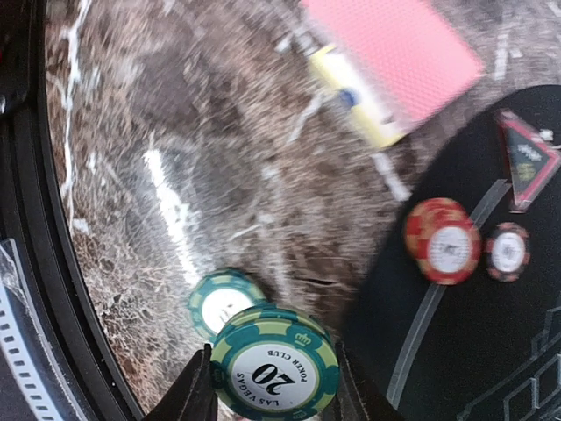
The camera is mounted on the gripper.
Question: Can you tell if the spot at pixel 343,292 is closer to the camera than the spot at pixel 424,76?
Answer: no

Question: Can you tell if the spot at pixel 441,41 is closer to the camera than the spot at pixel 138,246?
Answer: yes

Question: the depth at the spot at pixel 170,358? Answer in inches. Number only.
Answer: 6.5

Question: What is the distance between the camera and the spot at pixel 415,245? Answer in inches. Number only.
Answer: 5.9

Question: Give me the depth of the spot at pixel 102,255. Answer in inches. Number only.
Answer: 6.6

